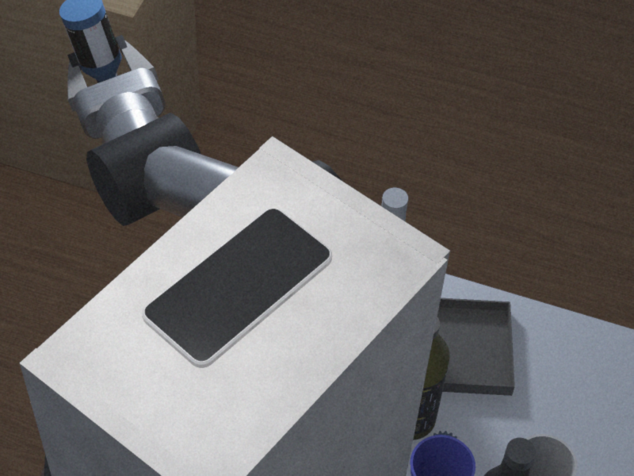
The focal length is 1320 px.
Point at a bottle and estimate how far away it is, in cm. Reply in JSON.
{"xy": [91, 38], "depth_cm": 174.9}
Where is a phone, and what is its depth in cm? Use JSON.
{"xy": [236, 287], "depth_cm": 104.0}
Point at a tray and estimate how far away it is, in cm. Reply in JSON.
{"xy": [478, 346], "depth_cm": 169.3}
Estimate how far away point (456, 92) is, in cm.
323.5
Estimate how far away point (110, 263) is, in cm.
289.5
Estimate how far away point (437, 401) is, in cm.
155.8
